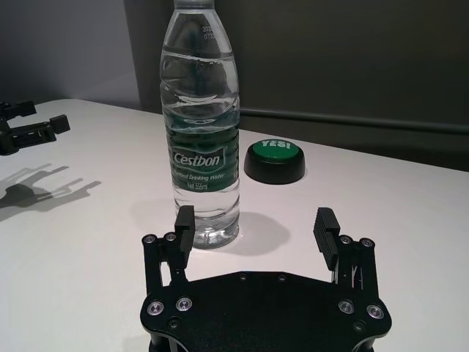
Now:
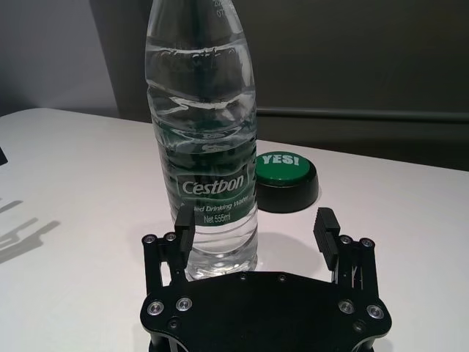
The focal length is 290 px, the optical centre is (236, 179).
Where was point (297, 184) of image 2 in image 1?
[286, 162]
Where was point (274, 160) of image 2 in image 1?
[271, 144]
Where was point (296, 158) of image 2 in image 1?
[288, 144]
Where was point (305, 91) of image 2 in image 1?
[305, 97]
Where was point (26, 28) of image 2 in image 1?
[67, 30]
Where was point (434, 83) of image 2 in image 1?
[420, 97]
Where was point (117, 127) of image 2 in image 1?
[140, 117]
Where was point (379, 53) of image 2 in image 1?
[372, 68]
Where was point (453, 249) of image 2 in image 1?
[398, 213]
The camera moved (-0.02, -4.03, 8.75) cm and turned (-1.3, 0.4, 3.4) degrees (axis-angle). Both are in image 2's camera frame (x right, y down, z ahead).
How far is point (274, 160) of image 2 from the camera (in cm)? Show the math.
Match in image 1: (271, 144)
Lens distortion: small
Without the rotation = (271, 144) rotated by (1.3, -0.4, -3.4) degrees = (267, 135)
Parallax in y = 135 - 160 = -25 px
Pixels from centre = 135 - 179 = -44 px
Depth = (focal length · move down - pixels from centre · move ahead) / parallax = (290 · (-4.03) - (-44) · 8.75) / (-25) = (-1168.7 - (-385)) / (-25) = -783.7 / (-25) = 31.3 cm
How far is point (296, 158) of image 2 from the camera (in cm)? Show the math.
Match in image 1: (288, 144)
Lens distortion: small
Without the rotation = (288, 144) rotated by (1.3, -0.4, -3.4) degrees = (284, 134)
Parallax in y = 134 - 158 = -24 px
Pixels from centre = 134 - 179 = -45 px
Depth = (focal length · move down - pixels from centre · move ahead) / parallax = (290 · (-4.03) - (-45) · 8.75) / (-24) = (-1168.7 - (-393.75)) / (-24) = -774.95 / (-24) = 32.3 cm
